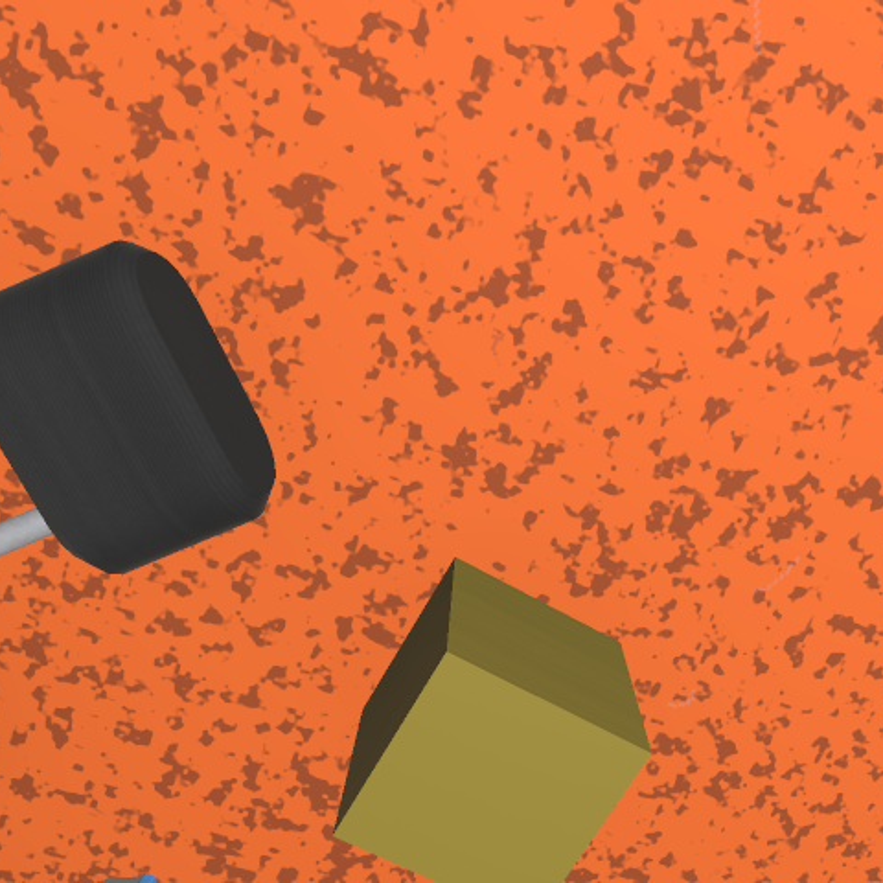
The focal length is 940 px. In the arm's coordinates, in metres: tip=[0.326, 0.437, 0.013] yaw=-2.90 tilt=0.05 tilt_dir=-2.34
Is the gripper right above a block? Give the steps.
Block: at (492, 740)
Where the gripper would land: (533, 842)
Offset right in the image ≈ -0.005 m
Offset up in the image ≈ 0.016 m
Image right, in the arm's axes = (cos(yaw), sin(yaw)) = (cos(-2.90), sin(-2.90)) = (-0.971, -0.239)
Image up, in the arm's axes = (-sin(yaw), cos(yaw)) = (0.239, -0.971)
Move = offset right · image right + offset up · image up = -0.005 · (-0.971, -0.239) + 0.016 · (0.239, -0.971) = (0.009, -0.014) m
Target = tip + move = (0.326, 0.437) + (0.009, -0.014) = (0.335, 0.423) m
Distance to move = √(0.009² + (-0.014)²) = 0.017 m
Lined up (within 0.02 m)? 0.017 < 0.02, so yes
